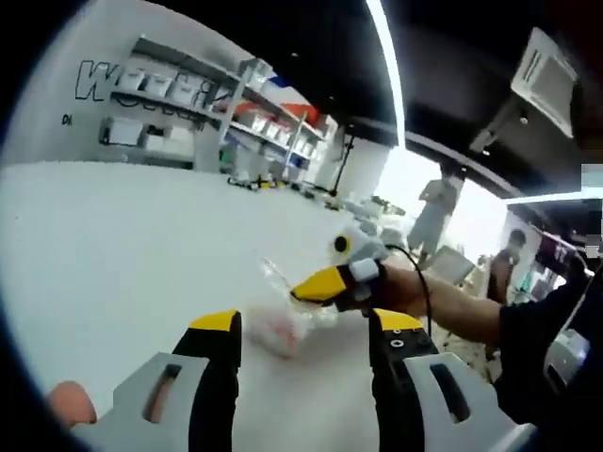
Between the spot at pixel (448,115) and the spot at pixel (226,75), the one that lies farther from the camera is the spot at pixel (448,115).
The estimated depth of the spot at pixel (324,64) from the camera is 2.86 metres.
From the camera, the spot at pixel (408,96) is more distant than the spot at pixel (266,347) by 2.76 metres.
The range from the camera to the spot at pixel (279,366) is 0.17 metres.
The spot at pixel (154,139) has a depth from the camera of 1.57 metres.
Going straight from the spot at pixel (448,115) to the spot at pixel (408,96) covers 0.91 metres.
